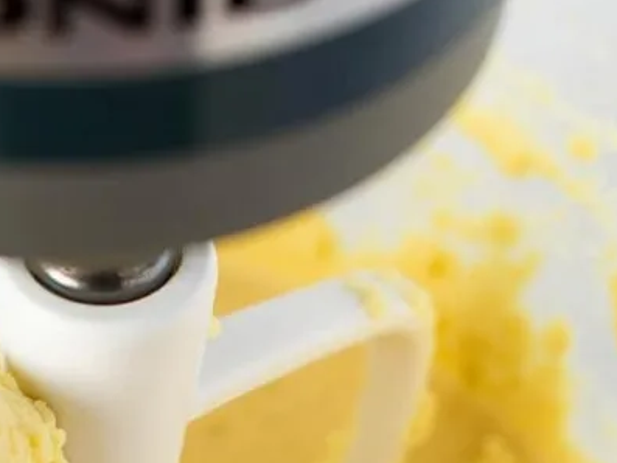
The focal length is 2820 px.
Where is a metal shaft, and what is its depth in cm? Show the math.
Position in the image: (108, 278)
Endpoints: (41, 283), (177, 269)
Size in pixels = √((177 − 41)² + (283 − 269)²) = 137 px
Physical size ≈ 1.8 cm
Depth = focal length × physical size ÷ size in pixels = 2820 × 1.8 ÷ 137 = 37.1 cm
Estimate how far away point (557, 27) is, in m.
0.471
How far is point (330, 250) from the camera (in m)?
0.528
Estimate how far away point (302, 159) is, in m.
0.303
